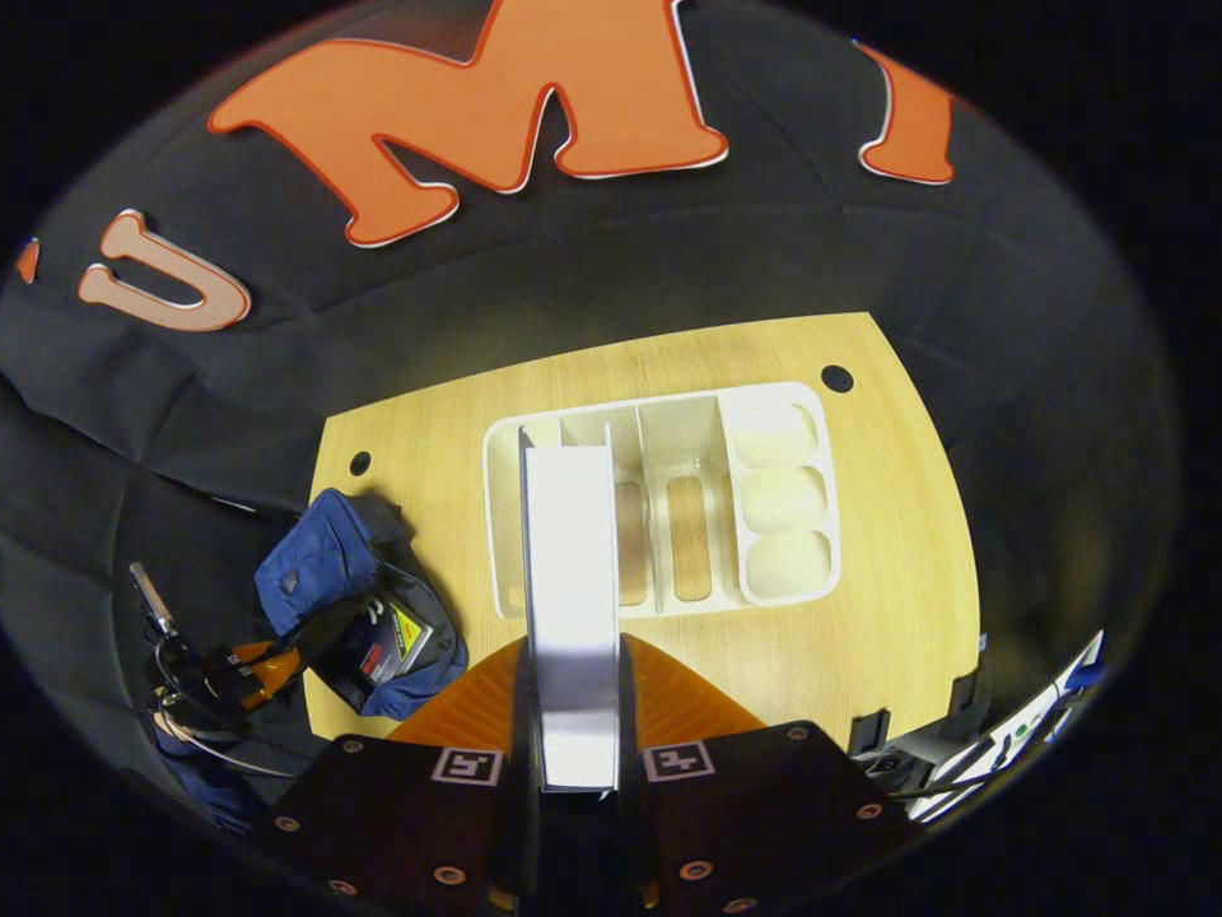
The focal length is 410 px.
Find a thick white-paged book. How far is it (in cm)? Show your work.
Position in the image: (572, 562)
Edge pixels: (527, 613), (618, 610)
Span in pixels = √((618 - 527)² + (613 - 610)²) = 91 px
Physical span ≈ 3.0 cm
Distance = focal length × physical span / span in pixels = 410 × 3.0 / 91 = 13.5 cm
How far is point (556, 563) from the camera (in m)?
0.130
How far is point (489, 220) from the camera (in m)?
0.331
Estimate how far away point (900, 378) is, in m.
0.478
